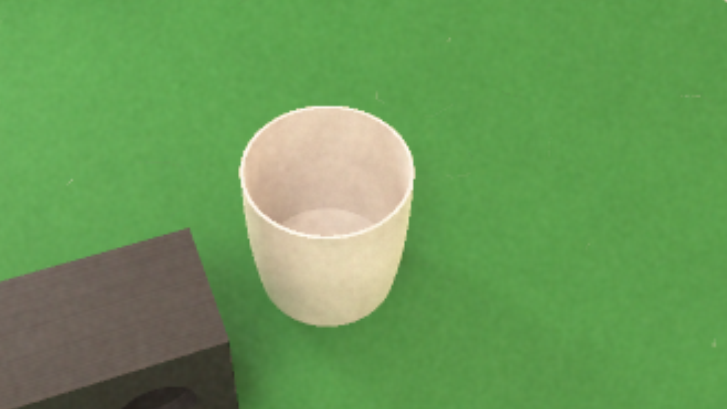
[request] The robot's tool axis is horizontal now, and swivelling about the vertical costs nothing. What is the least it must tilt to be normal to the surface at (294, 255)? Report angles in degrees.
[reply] 1
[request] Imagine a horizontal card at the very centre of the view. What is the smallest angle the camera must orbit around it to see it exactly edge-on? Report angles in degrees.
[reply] 52
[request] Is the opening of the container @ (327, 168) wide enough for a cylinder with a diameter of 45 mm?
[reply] Yes
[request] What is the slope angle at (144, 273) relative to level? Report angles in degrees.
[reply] 0
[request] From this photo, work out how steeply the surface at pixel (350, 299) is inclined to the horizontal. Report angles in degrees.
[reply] 84
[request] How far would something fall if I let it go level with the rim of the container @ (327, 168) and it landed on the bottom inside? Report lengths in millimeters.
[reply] 83
